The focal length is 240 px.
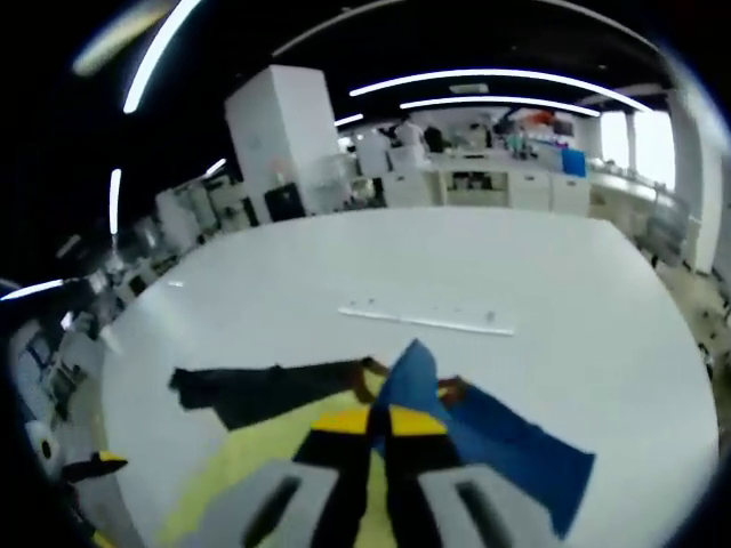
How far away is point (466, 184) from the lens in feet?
12.93

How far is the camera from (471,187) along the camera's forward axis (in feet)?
12.94

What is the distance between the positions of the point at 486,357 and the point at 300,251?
606 millimetres

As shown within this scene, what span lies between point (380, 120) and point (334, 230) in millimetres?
5152

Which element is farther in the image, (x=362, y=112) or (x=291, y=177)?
(x=362, y=112)

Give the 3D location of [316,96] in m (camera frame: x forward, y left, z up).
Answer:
(2.434, 0.788, 2.749)

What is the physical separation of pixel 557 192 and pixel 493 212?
1518 millimetres

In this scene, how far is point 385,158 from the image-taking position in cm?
204.0

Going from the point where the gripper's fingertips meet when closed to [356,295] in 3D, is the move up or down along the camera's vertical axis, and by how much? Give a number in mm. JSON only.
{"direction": "up", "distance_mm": 53}

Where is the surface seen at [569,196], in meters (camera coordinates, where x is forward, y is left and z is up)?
(1.406, -1.658, 0.822)

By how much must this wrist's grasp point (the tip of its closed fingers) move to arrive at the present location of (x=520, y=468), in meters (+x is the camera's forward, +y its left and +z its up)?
(0.019, -0.125, -0.108)

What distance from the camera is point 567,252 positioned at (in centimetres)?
41.6

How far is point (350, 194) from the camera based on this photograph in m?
2.89

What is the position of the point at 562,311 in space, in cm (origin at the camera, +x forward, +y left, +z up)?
(28.8, -29.3, -2.7)

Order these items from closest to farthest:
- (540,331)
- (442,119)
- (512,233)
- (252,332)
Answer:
(540,331)
(252,332)
(512,233)
(442,119)

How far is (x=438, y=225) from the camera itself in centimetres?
66.0

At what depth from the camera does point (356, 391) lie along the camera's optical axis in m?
0.27

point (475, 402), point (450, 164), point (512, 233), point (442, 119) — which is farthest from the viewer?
point (442, 119)

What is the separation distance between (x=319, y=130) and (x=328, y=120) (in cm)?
32.2

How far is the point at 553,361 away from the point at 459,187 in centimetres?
454.0

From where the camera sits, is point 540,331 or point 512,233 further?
point 512,233

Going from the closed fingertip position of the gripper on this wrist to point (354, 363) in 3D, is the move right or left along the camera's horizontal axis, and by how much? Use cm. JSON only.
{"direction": "left", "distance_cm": 3.6}

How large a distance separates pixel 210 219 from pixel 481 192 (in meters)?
5.73

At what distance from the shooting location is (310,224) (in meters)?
0.96

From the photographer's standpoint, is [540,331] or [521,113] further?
[521,113]

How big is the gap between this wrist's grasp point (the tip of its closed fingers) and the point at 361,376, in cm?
16.9

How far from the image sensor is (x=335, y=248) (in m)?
0.67
